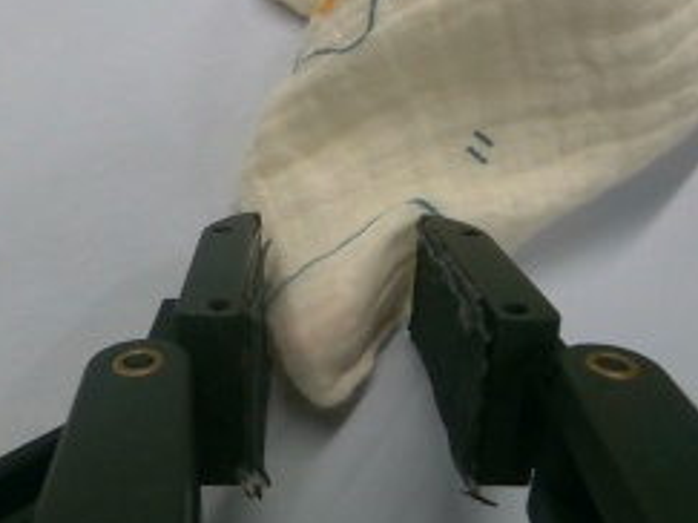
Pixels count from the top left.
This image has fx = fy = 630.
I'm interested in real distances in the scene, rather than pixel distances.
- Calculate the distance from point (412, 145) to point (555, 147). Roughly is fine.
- They're about 3 centimeters apart.
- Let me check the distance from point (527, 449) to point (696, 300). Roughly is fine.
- Just about 7 centimeters.
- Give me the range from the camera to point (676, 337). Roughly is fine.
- Around 12 centimeters.
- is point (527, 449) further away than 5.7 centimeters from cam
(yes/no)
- yes
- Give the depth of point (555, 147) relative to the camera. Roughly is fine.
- About 12 centimeters from the camera.
